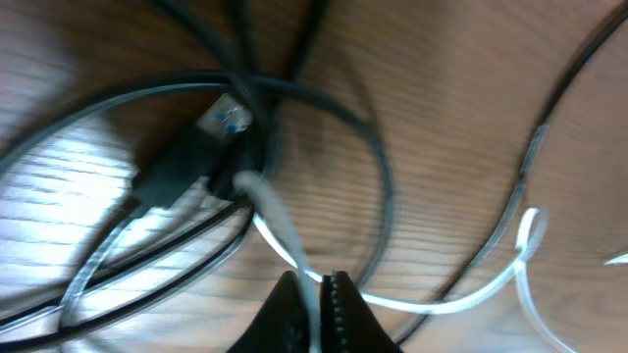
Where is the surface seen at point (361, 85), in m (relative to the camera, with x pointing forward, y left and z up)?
(0.114, -0.016, 0.033)

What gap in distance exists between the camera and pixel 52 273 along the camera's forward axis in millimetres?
102

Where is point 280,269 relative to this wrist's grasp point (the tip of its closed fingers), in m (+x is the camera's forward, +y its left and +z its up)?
(0.045, 0.015, -0.007)

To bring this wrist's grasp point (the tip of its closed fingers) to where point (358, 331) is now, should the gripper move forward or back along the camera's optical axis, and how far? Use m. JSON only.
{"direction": "back", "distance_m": 0.034}

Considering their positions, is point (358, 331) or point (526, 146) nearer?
point (358, 331)

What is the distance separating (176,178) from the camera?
0.10m

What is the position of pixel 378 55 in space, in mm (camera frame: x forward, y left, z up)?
(111, -22, 43)

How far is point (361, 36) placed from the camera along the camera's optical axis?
10.6 centimetres

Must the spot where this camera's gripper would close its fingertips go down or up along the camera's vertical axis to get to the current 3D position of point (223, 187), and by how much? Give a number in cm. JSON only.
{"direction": "up", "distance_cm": 3.0}

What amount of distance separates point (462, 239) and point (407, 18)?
13.2 cm

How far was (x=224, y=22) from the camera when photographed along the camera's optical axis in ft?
0.29

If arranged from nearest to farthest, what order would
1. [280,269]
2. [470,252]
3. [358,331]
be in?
[358,331] < [280,269] < [470,252]

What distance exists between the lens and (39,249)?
97mm

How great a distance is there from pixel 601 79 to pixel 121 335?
10.24 inches

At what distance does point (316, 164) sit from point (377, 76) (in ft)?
0.13

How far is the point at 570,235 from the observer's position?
0.804 feet

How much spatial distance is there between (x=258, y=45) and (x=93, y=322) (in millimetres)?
114

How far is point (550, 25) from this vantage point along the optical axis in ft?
0.45

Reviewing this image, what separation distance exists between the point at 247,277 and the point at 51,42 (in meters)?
0.10

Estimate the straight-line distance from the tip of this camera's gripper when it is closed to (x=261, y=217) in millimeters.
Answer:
39

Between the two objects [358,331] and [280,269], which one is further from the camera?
[280,269]

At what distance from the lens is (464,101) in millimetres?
137

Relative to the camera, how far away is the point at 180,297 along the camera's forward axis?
0.414 feet

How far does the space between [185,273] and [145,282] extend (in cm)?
1.4

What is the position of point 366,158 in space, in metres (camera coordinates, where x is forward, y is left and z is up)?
(0.131, -0.020, 0.008)

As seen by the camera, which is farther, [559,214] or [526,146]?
[559,214]

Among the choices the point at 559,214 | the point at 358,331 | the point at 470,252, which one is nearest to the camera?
the point at 358,331
